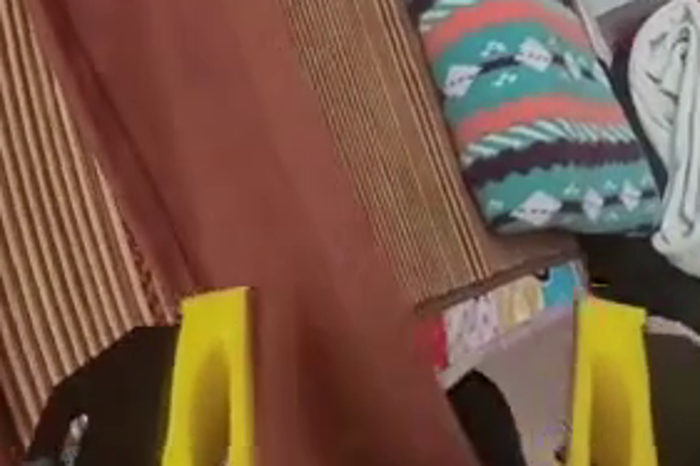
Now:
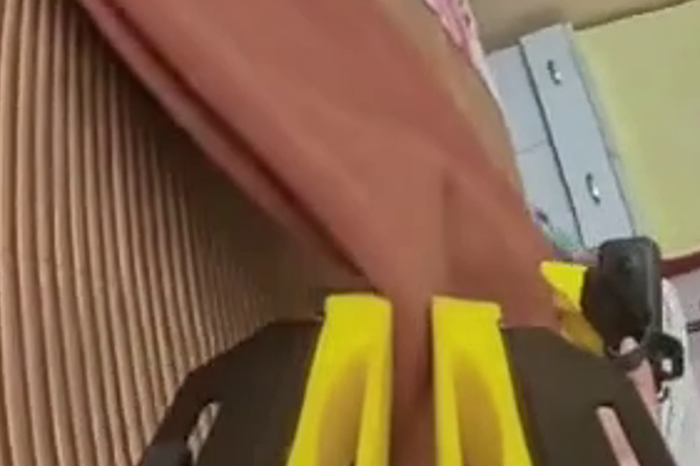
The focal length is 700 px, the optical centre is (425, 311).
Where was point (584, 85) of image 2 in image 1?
out of view
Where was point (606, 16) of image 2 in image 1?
out of view
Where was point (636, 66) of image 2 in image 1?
out of view
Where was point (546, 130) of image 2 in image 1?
out of view
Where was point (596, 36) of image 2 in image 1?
out of view
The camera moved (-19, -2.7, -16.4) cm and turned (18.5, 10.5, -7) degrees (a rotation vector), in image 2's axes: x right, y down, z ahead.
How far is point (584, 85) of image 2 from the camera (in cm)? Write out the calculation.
Same point in image 1: out of view, so can't triangulate
Depth ≈ 289.3 cm
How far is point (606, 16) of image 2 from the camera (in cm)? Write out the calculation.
Same point in image 1: out of view, so can't triangulate
Depth ≈ 300.9 cm
